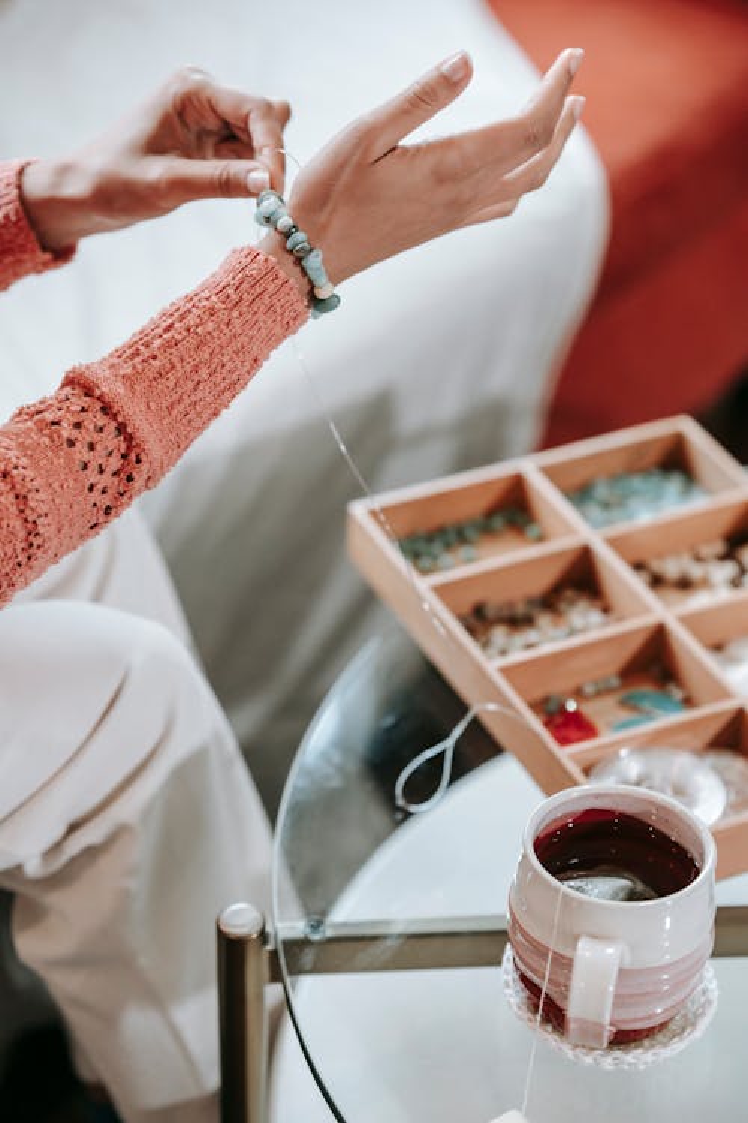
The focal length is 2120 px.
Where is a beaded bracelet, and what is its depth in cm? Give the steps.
Position in the image: (299, 250)
Edges: (264, 192), (334, 310)
Size in the image = √((334 - 264)² + (310 - 192)²) = 137 px
Real size ≈ 7.2 cm
Depth = focal length · real size / size in the image = 2120 · 7.2 / 137 = 111.4 cm
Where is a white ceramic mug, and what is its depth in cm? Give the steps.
Position in the image: (608, 935)
Edges: (602, 1045), (623, 785)
Size in the image = √((623 - 602)² + (1045 - 785)²) = 261 px
Real size ≈ 12.1 cm
Depth = focal length · real size / size in the image = 2120 · 12.1 / 261 = 98.3 cm
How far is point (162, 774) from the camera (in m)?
1.247
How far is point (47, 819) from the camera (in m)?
1.194
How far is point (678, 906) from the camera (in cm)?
96.2
